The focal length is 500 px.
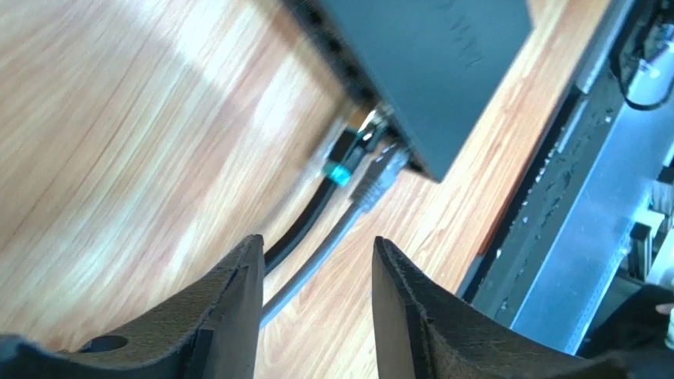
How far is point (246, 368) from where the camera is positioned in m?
0.11

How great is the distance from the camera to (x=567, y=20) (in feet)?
1.19

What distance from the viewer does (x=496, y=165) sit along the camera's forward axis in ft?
1.18

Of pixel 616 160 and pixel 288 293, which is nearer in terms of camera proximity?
pixel 288 293

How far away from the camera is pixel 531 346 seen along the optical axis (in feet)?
0.25

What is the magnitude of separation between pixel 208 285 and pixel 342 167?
0.11 meters

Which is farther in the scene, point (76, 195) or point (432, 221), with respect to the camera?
point (432, 221)

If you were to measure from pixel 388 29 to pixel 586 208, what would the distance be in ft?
1.56

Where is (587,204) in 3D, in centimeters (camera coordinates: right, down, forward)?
(28.1, 1.7, 57.1)

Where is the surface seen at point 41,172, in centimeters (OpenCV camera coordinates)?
(-8.0, -0.5, 13.3)

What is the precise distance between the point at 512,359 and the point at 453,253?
0.29 metres

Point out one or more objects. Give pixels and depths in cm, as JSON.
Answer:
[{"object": "switch", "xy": [405, 4], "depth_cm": 18.4}]

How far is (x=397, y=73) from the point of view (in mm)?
194

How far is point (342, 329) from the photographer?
279mm

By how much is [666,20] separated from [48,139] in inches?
21.29

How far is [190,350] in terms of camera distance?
70 millimetres

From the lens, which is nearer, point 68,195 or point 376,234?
point 68,195

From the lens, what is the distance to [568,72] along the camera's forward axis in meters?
0.40
